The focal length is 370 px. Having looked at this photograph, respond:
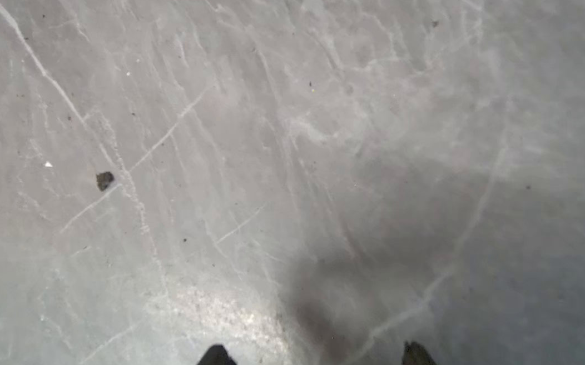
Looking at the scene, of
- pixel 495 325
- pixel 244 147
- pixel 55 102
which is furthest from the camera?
pixel 55 102

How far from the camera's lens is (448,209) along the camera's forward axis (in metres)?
0.109

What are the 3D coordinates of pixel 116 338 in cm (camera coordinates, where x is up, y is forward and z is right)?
(-5.1, 14.3, -6.2)

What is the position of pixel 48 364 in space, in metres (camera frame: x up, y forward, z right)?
(-0.063, 0.151, -0.090)

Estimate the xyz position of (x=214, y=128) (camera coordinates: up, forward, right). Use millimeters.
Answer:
(18, 130, -26)

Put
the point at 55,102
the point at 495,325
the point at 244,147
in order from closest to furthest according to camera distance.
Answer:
the point at 495,325, the point at 244,147, the point at 55,102

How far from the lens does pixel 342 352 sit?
11.9 centimetres

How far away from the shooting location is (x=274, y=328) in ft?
0.410

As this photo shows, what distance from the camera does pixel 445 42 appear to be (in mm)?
108

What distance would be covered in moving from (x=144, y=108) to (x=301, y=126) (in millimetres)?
59

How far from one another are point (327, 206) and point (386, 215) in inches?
0.72

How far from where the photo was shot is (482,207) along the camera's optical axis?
10.6 cm

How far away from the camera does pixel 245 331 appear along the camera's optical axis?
0.420ft

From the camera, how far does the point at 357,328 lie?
4.62 inches

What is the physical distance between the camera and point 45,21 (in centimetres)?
15.1

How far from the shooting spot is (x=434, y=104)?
0.109 m

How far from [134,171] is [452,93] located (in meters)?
0.112

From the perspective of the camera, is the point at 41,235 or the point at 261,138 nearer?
the point at 261,138

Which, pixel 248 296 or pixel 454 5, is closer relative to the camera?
pixel 454 5

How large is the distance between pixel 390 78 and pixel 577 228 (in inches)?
2.55

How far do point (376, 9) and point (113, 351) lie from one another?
5.64 inches

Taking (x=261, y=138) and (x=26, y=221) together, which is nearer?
(x=261, y=138)

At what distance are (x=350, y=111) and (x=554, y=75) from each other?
5.9cm
